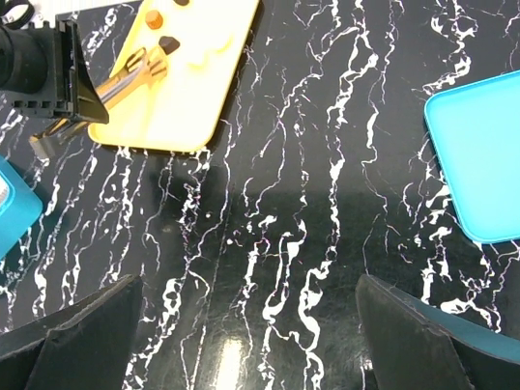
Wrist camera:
Where's the tray at 492,125 relative to the claw, left or right?
A: left
B: right
Answer:
B: right
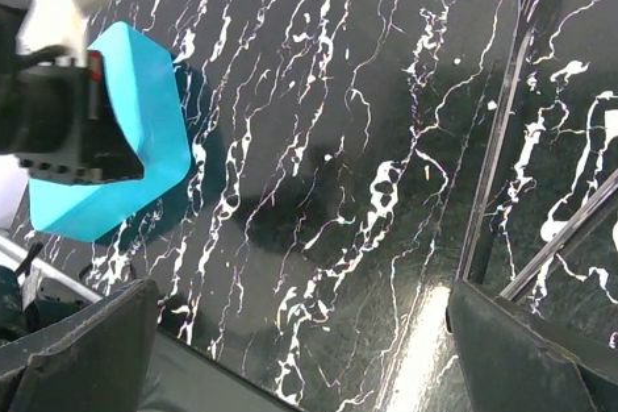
Where's the teal box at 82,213 relative to the claw, left or right?
A: left
B: right
Answer:
A: left
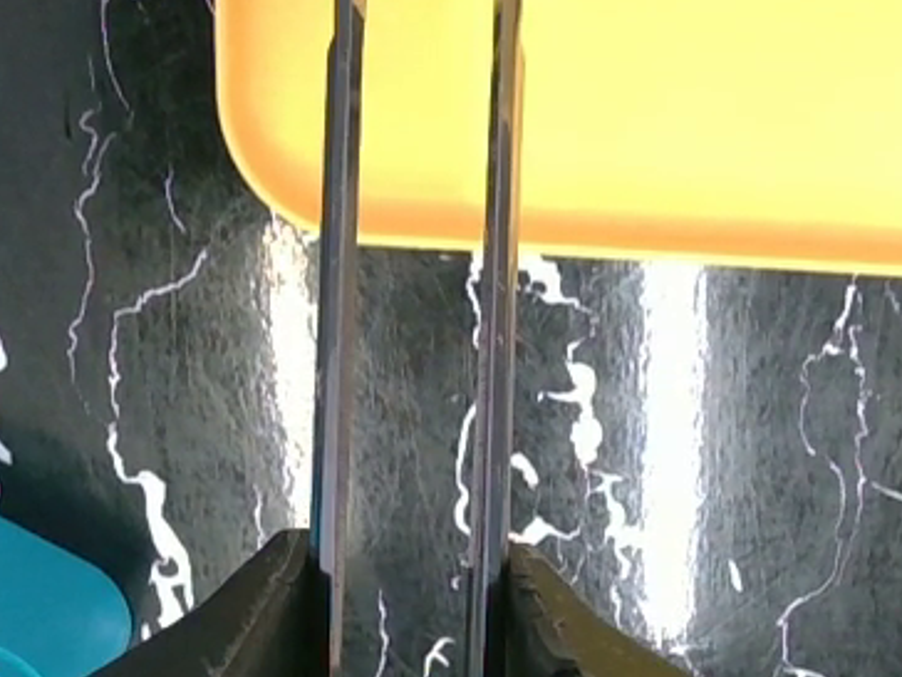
Where's the orange tray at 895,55 relative to the claw, left or right?
A: right
B: left
Answer:
A: right
